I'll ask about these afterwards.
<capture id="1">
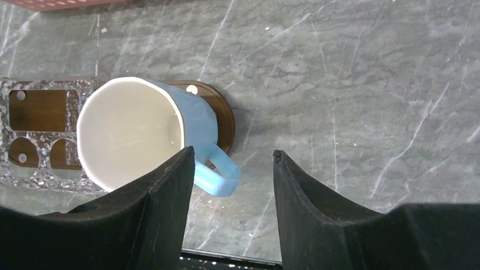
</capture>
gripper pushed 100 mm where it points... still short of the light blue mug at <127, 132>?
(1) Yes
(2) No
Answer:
2
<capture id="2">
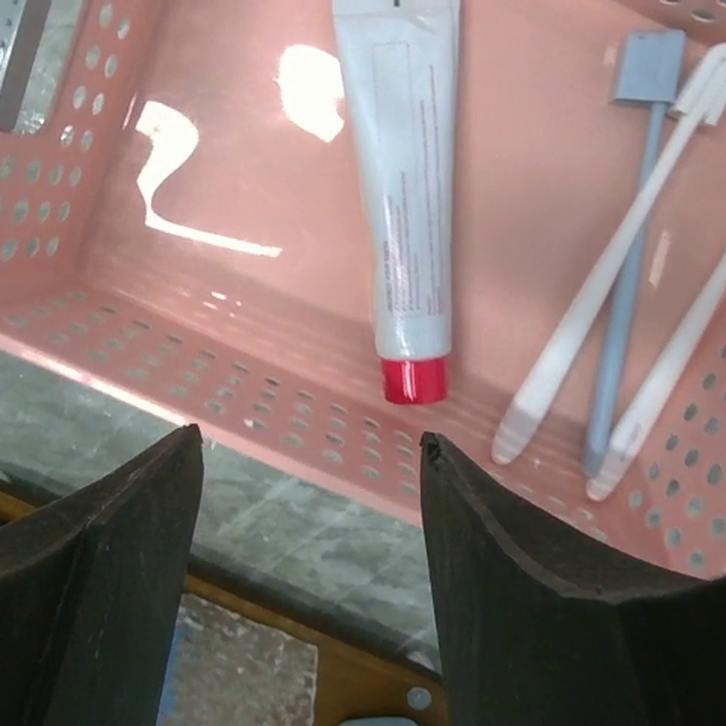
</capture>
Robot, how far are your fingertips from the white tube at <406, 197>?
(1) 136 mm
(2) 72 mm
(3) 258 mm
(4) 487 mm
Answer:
1
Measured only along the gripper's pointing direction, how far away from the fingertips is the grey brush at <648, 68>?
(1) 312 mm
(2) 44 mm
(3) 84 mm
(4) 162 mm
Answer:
4
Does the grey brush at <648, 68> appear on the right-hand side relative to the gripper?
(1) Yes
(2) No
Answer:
1
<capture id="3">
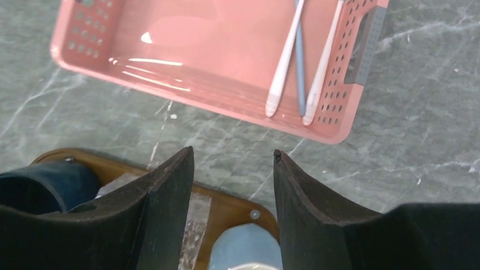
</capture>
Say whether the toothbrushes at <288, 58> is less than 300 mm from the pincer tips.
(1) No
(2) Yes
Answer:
2
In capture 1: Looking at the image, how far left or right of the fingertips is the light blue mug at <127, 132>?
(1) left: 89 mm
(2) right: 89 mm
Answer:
1
